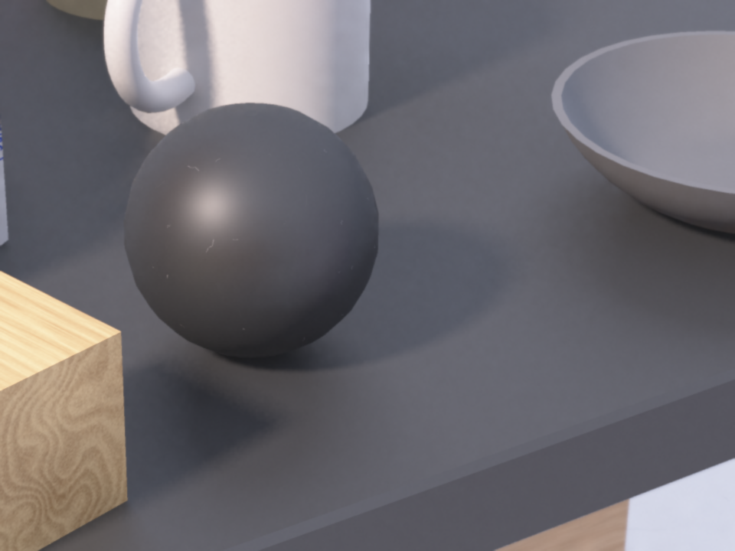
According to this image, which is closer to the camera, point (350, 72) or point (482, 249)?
point (482, 249)

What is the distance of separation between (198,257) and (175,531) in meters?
0.072

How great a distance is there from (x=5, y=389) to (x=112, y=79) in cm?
20.1

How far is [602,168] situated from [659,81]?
79 millimetres

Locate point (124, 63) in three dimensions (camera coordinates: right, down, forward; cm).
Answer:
(-7.3, -6.3, 65.2)

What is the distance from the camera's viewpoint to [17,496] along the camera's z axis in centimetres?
48.9

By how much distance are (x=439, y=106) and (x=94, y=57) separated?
0.408ft

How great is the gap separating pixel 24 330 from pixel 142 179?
0.243 ft

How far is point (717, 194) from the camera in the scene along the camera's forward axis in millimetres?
611

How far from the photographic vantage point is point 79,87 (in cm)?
73.5

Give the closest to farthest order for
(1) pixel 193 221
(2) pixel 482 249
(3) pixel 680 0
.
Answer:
1. (1) pixel 193 221
2. (2) pixel 482 249
3. (3) pixel 680 0

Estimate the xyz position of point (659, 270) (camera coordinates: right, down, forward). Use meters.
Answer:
(0.084, -0.001, 0.628)

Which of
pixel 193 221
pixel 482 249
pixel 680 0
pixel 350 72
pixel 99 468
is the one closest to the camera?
pixel 99 468

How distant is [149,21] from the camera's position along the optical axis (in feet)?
2.259

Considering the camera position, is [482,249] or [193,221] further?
[482,249]

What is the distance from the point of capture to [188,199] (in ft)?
1.779

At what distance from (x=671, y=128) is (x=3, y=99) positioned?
0.722ft

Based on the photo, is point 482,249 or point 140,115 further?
point 140,115

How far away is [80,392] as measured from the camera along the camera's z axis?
1.621 ft

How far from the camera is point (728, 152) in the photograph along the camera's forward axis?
690 millimetres

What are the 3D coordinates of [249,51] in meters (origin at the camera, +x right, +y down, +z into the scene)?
(-0.037, -0.070, 0.679)

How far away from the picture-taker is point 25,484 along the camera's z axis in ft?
1.608

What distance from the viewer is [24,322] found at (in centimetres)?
50.0
